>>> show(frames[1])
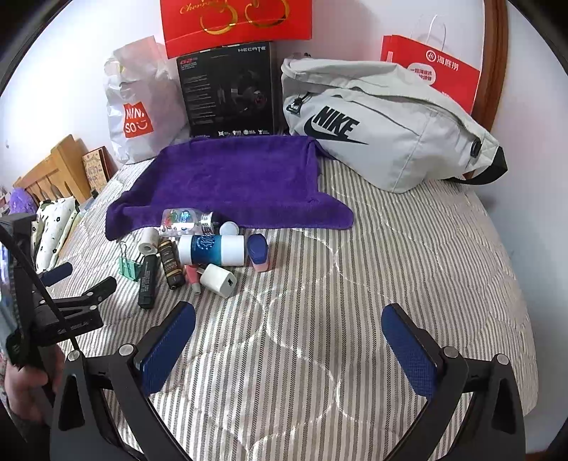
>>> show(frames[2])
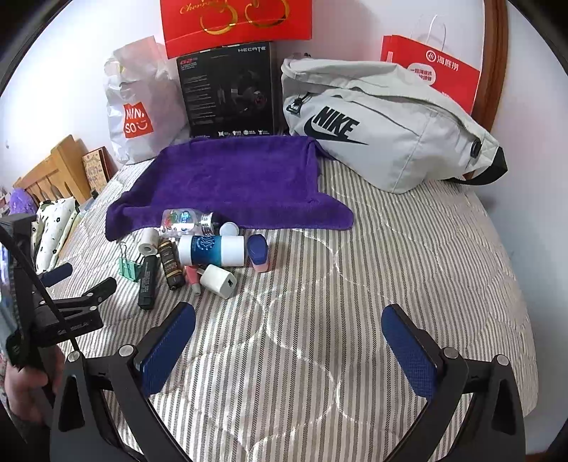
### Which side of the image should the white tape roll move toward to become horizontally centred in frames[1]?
Right.

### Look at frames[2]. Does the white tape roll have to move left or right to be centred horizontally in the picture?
Right.

